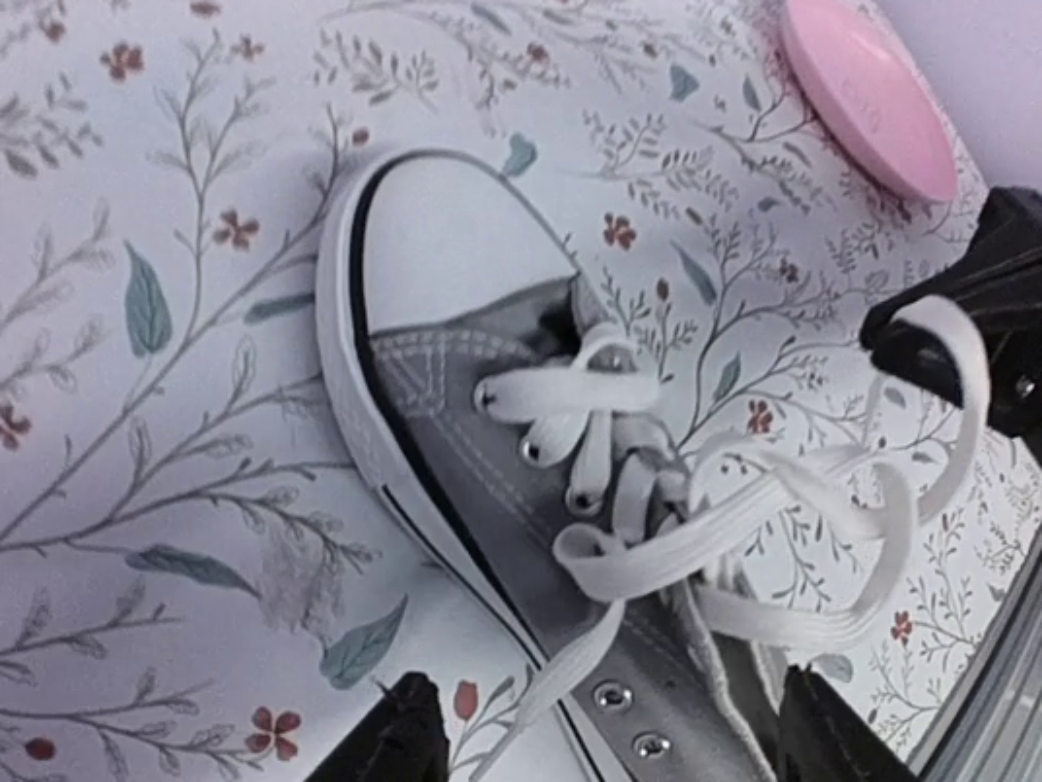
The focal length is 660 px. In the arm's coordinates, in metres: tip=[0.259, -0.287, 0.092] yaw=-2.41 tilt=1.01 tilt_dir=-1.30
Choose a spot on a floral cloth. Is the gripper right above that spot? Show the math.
Floral cloth: pixel (208, 598)
Where the gripper would land: (418, 673)
Offset right in the picture: about -0.058 m
Offset up in the picture: about 0.013 m
Picture right, in the arm's axes = (cos(yaw), sin(yaw)) = (cos(-2.41), sin(-2.41)) = (-0.744, -0.668)
Picture up, in the arm's axes = (-sin(yaw), cos(yaw)) = (0.668, -0.744)
Move = offset right * picture right + offset up * picture up = -0.058 * (-0.744, -0.668) + 0.013 * (0.668, -0.744) = (0.052, 0.029) m
New position = tip + move = (0.259, -0.287) + (0.052, 0.029) = (0.311, -0.258) m
Distance to move = sqrt(0.052^2 + 0.029^2) = 0.060 m
Lined up (within 0.02 m)? 0.060 >= 0.02, so no
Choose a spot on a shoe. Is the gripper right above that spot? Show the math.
Shoe: pixel (492, 399)
Where the gripper would land: (418, 673)
Offset right in the picture: about -0.003 m
Offset up in the picture: about 0.065 m
Picture right, in the arm's axes = (cos(yaw), sin(yaw)) = (cos(-2.41), sin(-2.41)) = (-0.744, -0.668)
Picture up, in the arm's axes = (-sin(yaw), cos(yaw)) = (0.668, -0.744)
Move = offset right * picture right + offset up * picture up = -0.003 * (-0.744, -0.668) + 0.065 * (0.668, -0.744) = (0.046, -0.046) m
New position = tip + move = (0.259, -0.287) + (0.046, -0.046) = (0.305, -0.333) m
Distance to move = sqrt(0.046^2 + (-0.046)^2) = 0.065 m
Lined up (within 0.02 m)? 0.065 >= 0.02, so no
